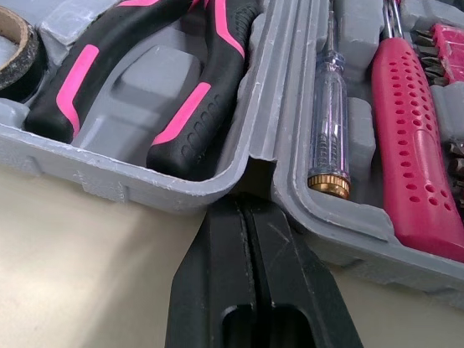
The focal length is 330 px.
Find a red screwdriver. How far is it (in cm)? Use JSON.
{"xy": [420, 206], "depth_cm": 9.4}
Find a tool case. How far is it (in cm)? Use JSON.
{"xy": [349, 233], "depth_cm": 8.1}
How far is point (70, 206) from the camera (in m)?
0.088
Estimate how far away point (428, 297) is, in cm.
9.4
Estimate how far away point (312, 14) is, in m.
0.137
